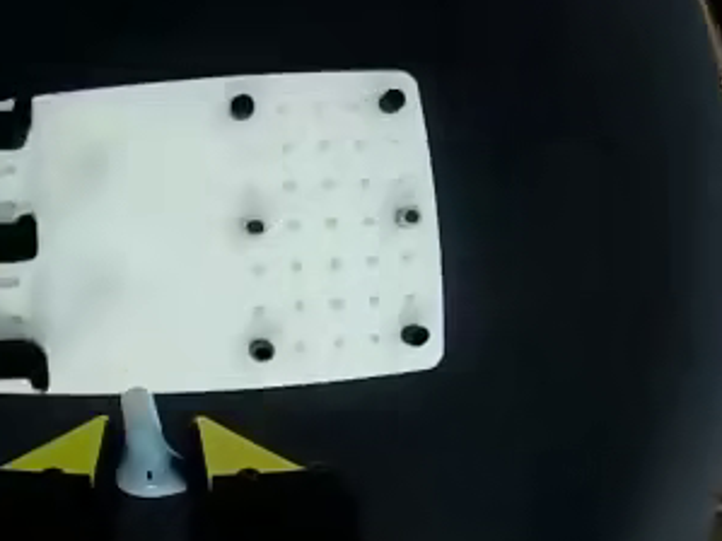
Operator: Quick one: the surface at (530, 254) nearer the lens than the surface at (162, 22)?
Robot: no
Operator: Less than 0.31 metres from the camera: is that where the surface at (20, 179) is?
Robot: yes
Operator: What distance is the surface at (476, 406) from the camera at? (in m) Digits only.
Robot: 0.292
Operator: Quick one: depth of the surface at (351, 228)? (in m) Digits only.
Robot: 0.262
Operator: Find the real distance, not the image one, between the surface at (476, 406) and the surface at (351, 44). (in m) Digits only.
Robot: 0.216
Operator: Distance of the surface at (530, 254) relative to the surface at (351, 228)? (in m) Digits only.
Robot: 0.117
